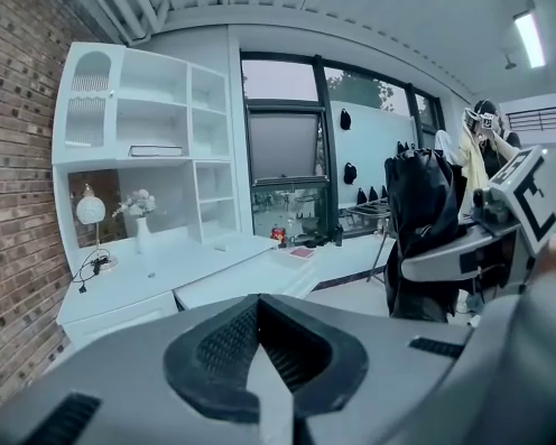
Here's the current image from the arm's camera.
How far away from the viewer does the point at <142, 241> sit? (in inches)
29in
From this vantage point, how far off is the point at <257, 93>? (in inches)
58in
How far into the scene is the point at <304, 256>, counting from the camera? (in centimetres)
159cm
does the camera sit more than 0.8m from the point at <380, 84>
yes
